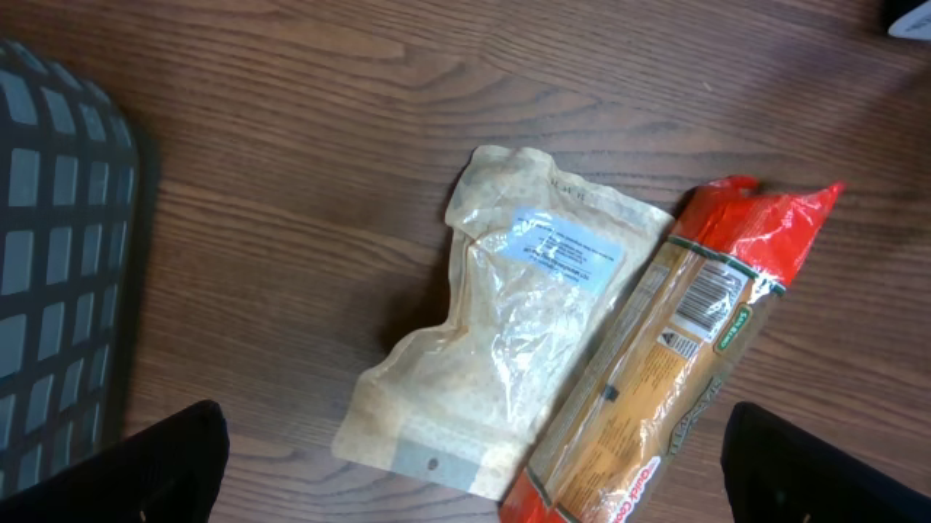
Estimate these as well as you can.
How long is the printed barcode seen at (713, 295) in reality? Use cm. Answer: 4.2 centimeters
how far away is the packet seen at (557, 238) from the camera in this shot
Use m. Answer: 0.286 meters
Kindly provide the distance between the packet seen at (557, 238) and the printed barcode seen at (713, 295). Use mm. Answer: 94 millimeters
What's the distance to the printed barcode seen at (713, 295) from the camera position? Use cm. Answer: 27.0 centimeters
